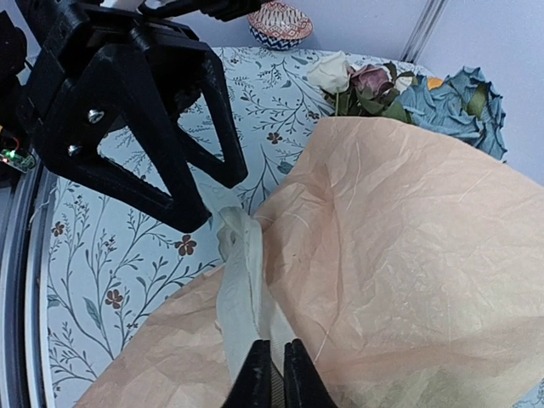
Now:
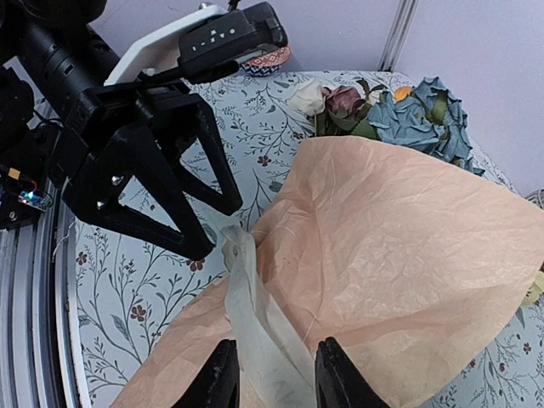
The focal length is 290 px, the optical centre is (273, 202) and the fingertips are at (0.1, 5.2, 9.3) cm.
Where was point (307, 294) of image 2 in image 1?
[319, 303]
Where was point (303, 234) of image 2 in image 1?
[317, 226]
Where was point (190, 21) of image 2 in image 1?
out of view
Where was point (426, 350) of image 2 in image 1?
[466, 391]
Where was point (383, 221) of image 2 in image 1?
[421, 222]
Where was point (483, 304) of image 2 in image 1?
[534, 338]
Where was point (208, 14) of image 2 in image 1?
out of view
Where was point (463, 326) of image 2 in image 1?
[511, 364]
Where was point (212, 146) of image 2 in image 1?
[217, 102]
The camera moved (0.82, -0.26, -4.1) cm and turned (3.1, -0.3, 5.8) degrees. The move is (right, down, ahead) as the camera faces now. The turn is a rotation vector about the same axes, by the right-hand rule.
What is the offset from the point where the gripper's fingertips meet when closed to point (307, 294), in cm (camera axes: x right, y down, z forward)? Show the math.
Match in image 1: (319, 303)
Lens distortion: small
Without the rotation = (319, 303) rotated by (-3.1, 0.3, -5.8) degrees = (332, 316)
Disparity in x = 332 - 307 = 25 px
Pixels from centre = 332 - 273 = 59 px
Depth = (focal length × move right - pixels from centre × move ahead) / disparity = (290 × 0.82 - 59 × (-4.1)) / 25 = (237.8 - (-241.9)) / 25 = 479.7 / 25 = 19.2 cm
Right of the camera ≈ 2.3 cm
Down from the camera ≈ 6.4 cm
Offset = (right, down, depth) - fingertips = (2.3, 6.4, 19.2) - (0.1, 5.2, 9.3) = (2.2, 1.2, 9.9) cm
Between the fingers? no
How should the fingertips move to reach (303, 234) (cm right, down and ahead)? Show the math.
Match in image 1: (317, 226)
Lens distortion: small
Without the rotation = (317, 226) rotated by (-3.1, 0.3, -5.8) degrees = (322, 237)
Disparity in x = 322 - 303 = 19 px
Pixels from centre = 322 - 273 = 49 px
Depth = (focal length × move right - pixels from centre × move ahead) / disparity = (290 × 0.82 - 49 × (-4.1)) / 19 = (237.8 - (-200.9)) / 19 = 438.7 / 19 = 23.1 cm
Right of the camera = (x - centre x) × depth / focal length = (303 - 273) × 23.1 / 290 = 2.4 cm
Down from the camera = (y - centre y) × depth / focal length = (234 - 202) × 23.1 / 290 = 2.5 cm
Offset = (right, down, depth) - fingertips = (2.4, 2.5, 23.1) - (0.1, 5.2, 9.3) = (2.3, -2.7, 13.8) cm
Between the fingers? no
